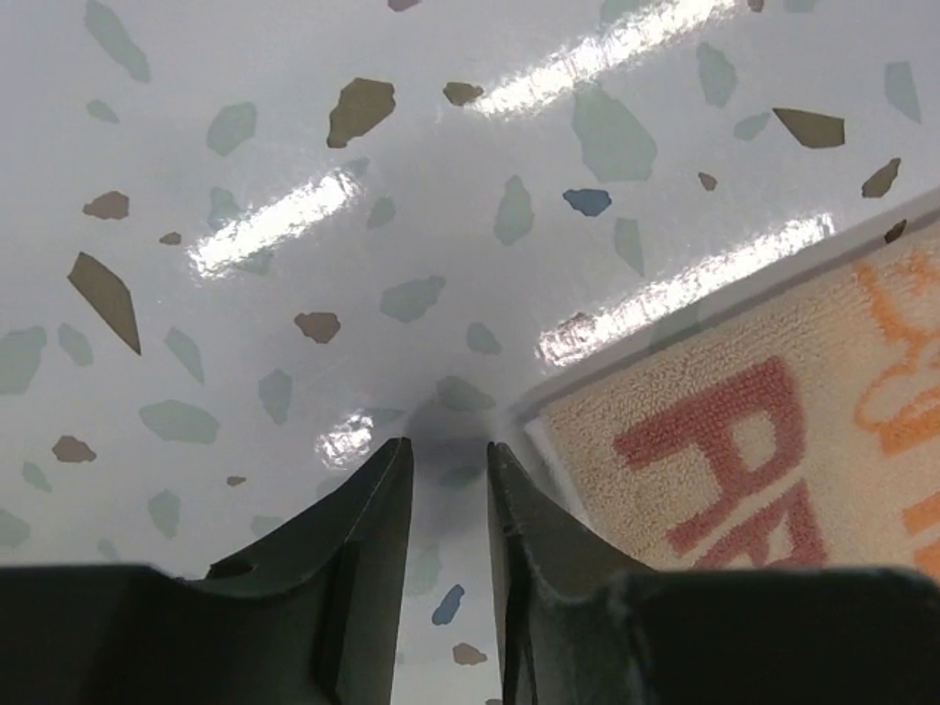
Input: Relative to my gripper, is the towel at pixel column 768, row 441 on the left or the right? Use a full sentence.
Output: With the gripper as reference, the towel at pixel column 768, row 441 sits to the right.
